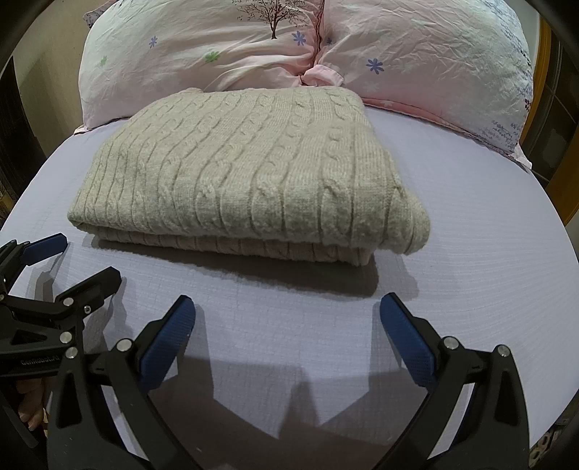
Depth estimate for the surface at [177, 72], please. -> 0.246 meters
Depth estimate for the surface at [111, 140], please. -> 0.126 meters
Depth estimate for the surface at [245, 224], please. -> 0.094 meters
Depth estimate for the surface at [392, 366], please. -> 0.092 meters
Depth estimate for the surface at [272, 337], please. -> 0.103 meters
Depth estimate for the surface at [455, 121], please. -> 0.257 meters
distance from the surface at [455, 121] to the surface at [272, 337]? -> 0.414 meters
